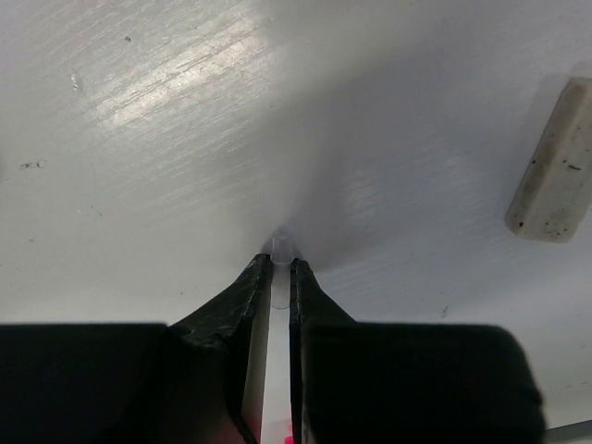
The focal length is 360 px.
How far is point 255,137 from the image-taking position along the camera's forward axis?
0.413ft

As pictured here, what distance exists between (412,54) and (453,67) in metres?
0.014

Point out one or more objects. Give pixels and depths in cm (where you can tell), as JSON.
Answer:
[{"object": "white table", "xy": [166, 157], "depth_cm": 13.0}, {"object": "speckled tan eraser", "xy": [553, 171], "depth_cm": 12.0}, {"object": "thin clear pen", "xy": [282, 246]}]

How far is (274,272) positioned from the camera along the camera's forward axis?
0.149 metres

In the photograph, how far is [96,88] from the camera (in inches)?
4.68

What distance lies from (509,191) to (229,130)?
0.342 feet

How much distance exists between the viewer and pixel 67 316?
0.166 m

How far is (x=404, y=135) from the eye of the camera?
4.91 inches

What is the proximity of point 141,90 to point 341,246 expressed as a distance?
92mm

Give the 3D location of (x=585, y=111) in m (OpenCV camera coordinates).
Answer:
(0.090, -0.035, 0.111)

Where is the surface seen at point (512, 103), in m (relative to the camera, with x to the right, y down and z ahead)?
(0.072, -0.041, 0.119)

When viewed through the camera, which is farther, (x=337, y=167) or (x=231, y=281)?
(x=231, y=281)

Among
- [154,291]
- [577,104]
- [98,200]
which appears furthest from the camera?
[154,291]

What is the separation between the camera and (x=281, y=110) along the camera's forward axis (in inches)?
4.78

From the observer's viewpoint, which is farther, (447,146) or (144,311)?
(144,311)

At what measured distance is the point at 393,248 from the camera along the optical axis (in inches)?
5.75

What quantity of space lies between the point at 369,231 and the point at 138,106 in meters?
0.095

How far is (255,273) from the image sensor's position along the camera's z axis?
12.4 centimetres
